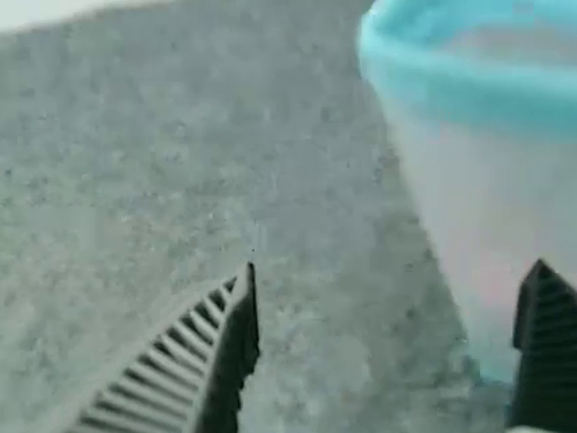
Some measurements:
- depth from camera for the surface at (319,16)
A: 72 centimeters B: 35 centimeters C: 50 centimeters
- B
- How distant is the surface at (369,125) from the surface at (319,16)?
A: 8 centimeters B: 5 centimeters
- A
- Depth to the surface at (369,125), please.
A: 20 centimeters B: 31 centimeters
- B
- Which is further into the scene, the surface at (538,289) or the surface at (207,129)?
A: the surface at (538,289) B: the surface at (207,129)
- B
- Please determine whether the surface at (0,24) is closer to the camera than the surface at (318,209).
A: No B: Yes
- A
